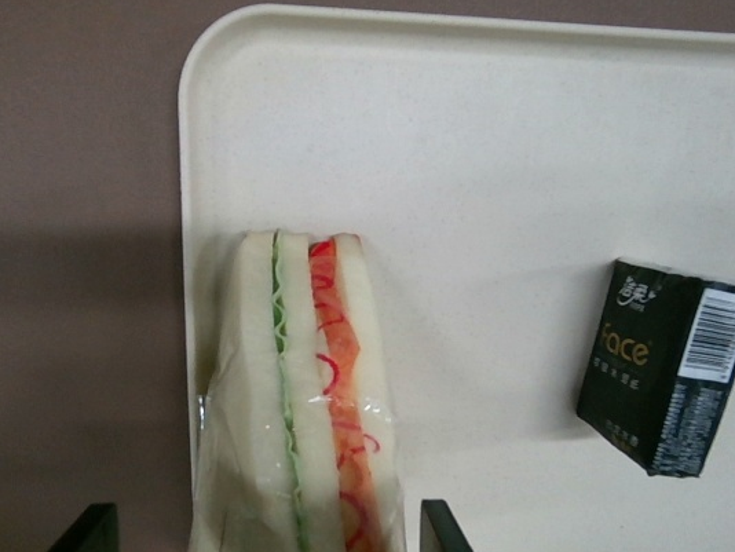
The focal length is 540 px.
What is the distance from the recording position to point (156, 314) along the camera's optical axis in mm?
217

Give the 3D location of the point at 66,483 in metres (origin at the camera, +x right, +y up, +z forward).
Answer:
(-0.131, -0.091, 0.223)

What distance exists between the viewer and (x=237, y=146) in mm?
211

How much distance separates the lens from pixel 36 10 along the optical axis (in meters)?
0.194

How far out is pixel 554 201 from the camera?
0.232m

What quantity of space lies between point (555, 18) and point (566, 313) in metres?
0.122

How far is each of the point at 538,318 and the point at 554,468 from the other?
2.96 inches

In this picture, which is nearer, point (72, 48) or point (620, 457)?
point (72, 48)

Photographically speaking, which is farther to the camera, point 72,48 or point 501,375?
point 501,375

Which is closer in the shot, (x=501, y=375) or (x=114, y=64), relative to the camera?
(x=114, y=64)

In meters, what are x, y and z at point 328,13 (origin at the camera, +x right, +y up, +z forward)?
(-0.015, 0.098, 0.202)

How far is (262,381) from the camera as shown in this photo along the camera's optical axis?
166mm

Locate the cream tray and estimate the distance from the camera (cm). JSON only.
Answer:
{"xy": [479, 170], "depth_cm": 22.5}

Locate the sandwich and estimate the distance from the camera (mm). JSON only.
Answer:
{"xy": [300, 445], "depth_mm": 155}

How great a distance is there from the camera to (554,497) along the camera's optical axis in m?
0.256

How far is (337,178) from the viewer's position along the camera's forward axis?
0.715ft

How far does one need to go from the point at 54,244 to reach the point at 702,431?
0.257 m

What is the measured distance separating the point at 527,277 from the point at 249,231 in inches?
4.74

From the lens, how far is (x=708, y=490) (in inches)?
10.55
